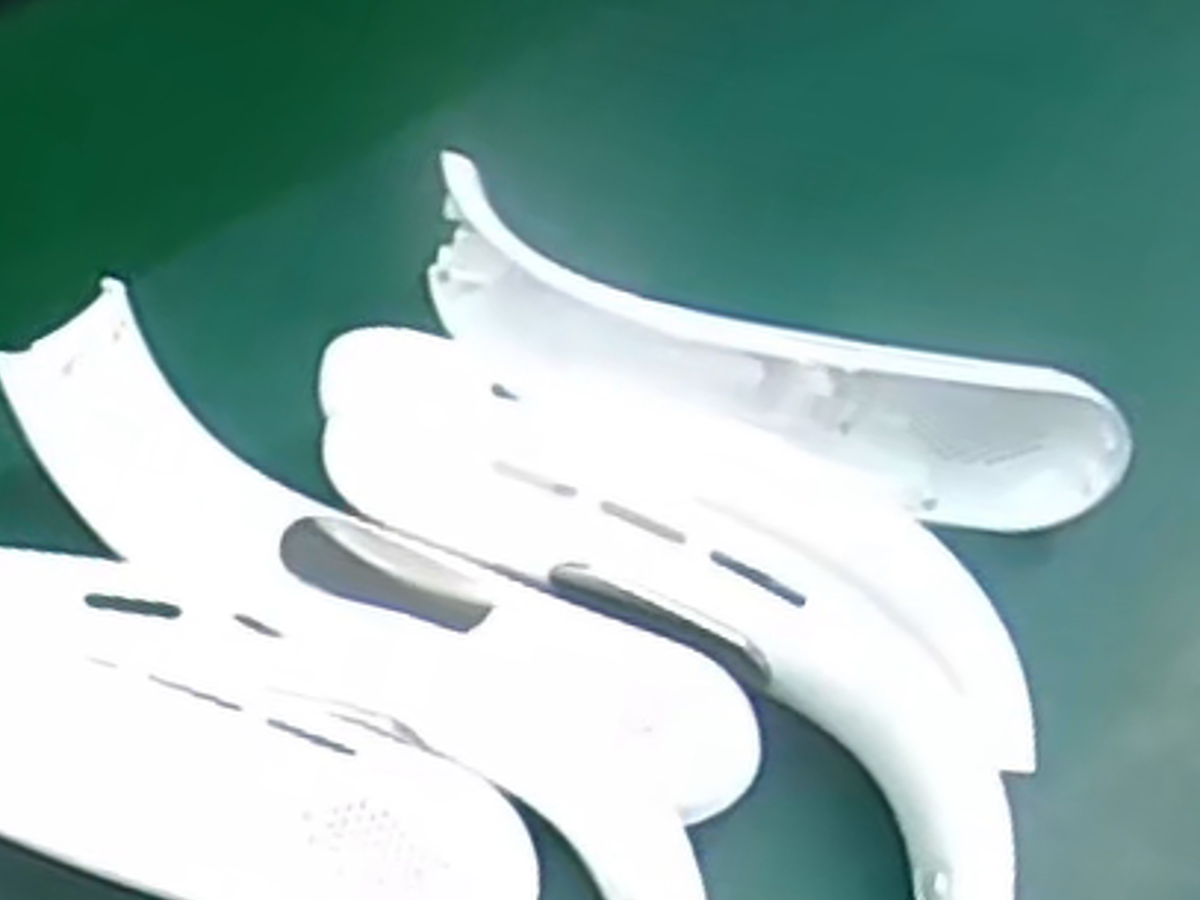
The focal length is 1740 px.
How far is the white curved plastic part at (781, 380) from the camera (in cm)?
47.8
